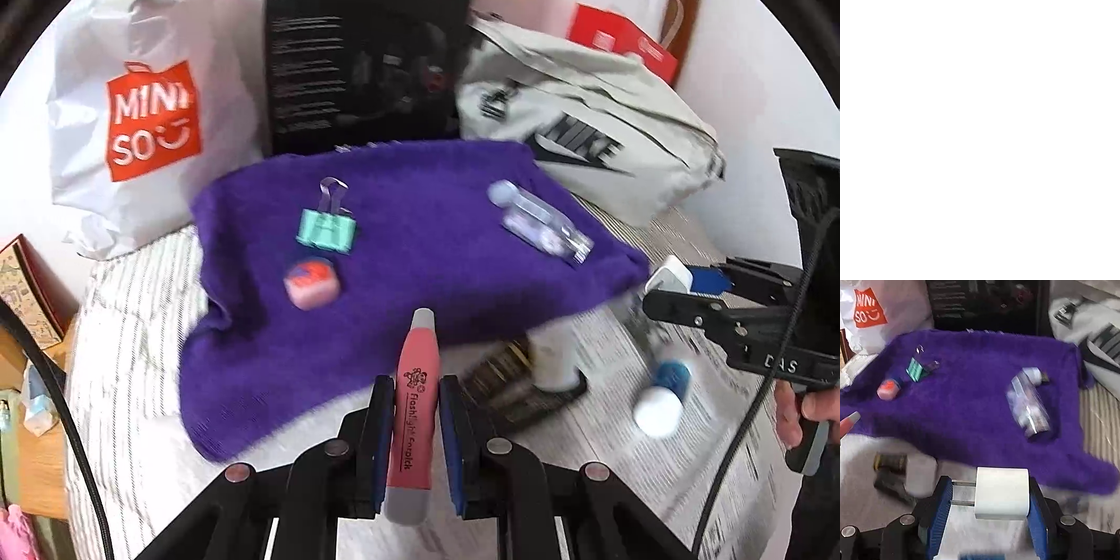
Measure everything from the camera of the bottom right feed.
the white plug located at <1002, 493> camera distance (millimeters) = 98
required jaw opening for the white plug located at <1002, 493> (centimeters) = 3
